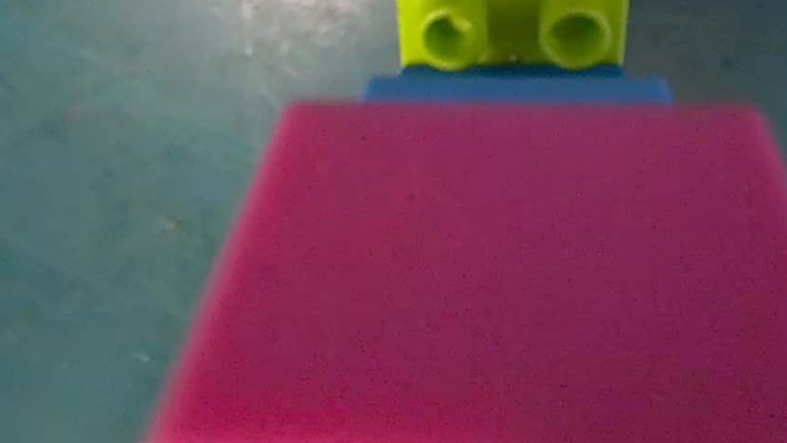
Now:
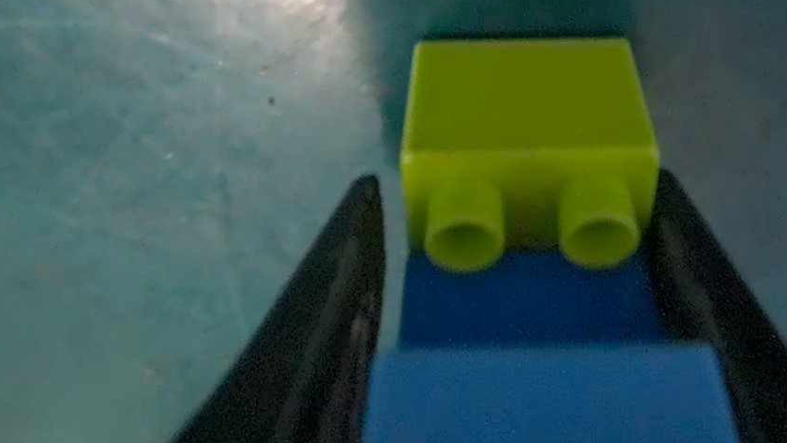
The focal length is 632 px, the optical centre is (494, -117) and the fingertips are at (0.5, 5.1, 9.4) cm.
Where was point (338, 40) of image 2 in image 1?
out of view
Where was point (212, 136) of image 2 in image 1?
out of view
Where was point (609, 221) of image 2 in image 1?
[584, 16]
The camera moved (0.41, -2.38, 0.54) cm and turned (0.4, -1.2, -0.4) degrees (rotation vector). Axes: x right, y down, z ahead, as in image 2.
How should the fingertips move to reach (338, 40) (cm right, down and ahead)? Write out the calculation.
Match in image 1: out of view, so can't triangulate
Estimated depth ~ 9.3 cm
Right of the camera = (x - centre x) * depth / focal length = (338 - 494) * 9.3 / 632 = -2.3 cm
Down from the camera = (y - centre y) * depth / focal length = (40 - (-117)) * 9.3 / 632 = 2.3 cm
From the fingertips = (right, down, depth) - fingertips = (-2.3, 2.3, 9.3) - (0.5, 5.1, 9.4) = (-2.8, -2.8, -0.1) cm
Between the fingers? no
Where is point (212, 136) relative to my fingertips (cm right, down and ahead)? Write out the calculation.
Match in image 1: out of view, so can't triangulate
Estimated depth ~ 9.9 cm
Right of the camera ~ -4.4 cm
Down from the camera ~ 3.7 cm
From the fingertips = (right, down, depth) - fingertips = (-4.4, 3.7, 9.9) - (0.5, 5.1, 9.4) = (-4.9, -1.4, 0.5) cm
Between the fingers? maybe
